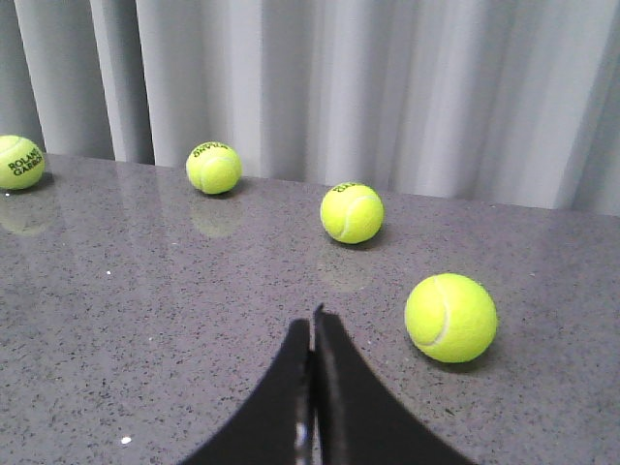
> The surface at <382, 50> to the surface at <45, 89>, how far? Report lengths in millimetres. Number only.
477
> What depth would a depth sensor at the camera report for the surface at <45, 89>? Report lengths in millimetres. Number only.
688
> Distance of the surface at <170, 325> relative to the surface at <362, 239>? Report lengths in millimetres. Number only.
216
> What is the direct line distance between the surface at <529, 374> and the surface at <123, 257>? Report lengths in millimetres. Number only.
382
